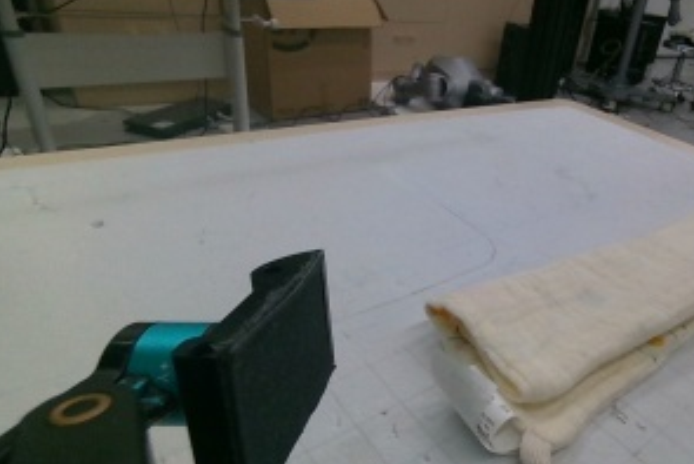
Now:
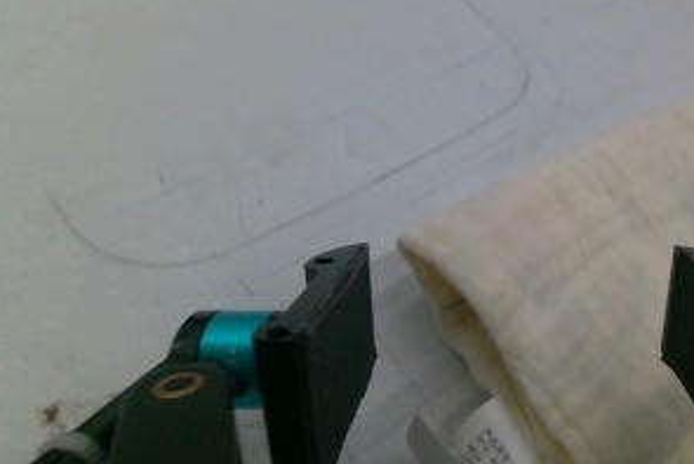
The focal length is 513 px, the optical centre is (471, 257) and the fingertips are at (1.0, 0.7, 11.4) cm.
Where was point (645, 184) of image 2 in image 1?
[555, 286]
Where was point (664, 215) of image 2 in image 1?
[566, 299]
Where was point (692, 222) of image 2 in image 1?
[581, 302]
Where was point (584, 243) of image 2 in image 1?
[520, 307]
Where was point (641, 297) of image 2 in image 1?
[553, 333]
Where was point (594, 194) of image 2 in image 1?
[526, 289]
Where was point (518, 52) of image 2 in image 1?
[489, 240]
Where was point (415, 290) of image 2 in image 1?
[435, 336]
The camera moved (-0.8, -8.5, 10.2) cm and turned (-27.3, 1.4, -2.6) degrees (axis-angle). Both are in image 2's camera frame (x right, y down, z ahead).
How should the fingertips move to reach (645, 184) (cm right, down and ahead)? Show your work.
In image 1: (555, 286)
Lens distortion: small
Without the rotation = (555, 286) rotated by (27.3, -1.4, 2.6) degrees = (553, 32)
Disparity in y = 32 - 184 = -152 px
Pixels from centre = 32 - 257 = -225 px
Depth = (focal length * move down - pixels from centre * move ahead) / disparity = (513 * (-8.5) - (-225) * 10.2) / (-152) = (-4360.5 - (-2295)) / (-152) = -2065.5 / (-152) = 13.6 cm
Right of the camera = (x - centre x) * depth / focal length = (645 - 471) * 13.6 / 513 = 4.6 cm
Down from the camera = (y - centre y) * depth / focal length = (184 - 257) * 13.6 / 513 = -1.9 cm
Offset = (right, down, depth) - fingertips = (4.6, -1.9, 13.6) - (1.0, 0.7, 11.4) = (3.6, -2.6, 2.2) cm
Between the fingers? no
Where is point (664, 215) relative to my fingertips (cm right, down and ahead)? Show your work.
In image 1: (566, 299)
Lens distortion: small
Without the rotation = (566, 299) rotated by (27.3, -1.4, 2.6) degrees = (563, 48)
Disparity in y = 48 - 215 = -167 px
Pixels from centre = 48 - 257 = -209 px
Depth = (focal length * move down - pixels from centre * move ahead) / disparity = (513 * (-8.5) - (-209) * 10.2) / (-167) = (-4360.5 - (-2131.8)) / (-167) = -2228.7 / (-167) = 13.3 cm
Right of the camera = (x - centre x) * depth / focal length = (664 - 471) * 13.3 / 513 = 5.0 cm
Down from the camera = (y - centre y) * depth / focal length = (215 - 257) * 13.3 / 513 = -1.1 cm
Offset = (right, down, depth) - fingertips = (5.0, -1.1, 13.3) - (1.0, 0.7, 11.4) = (4.0, -1.8, 1.9) cm
Between the fingers? no
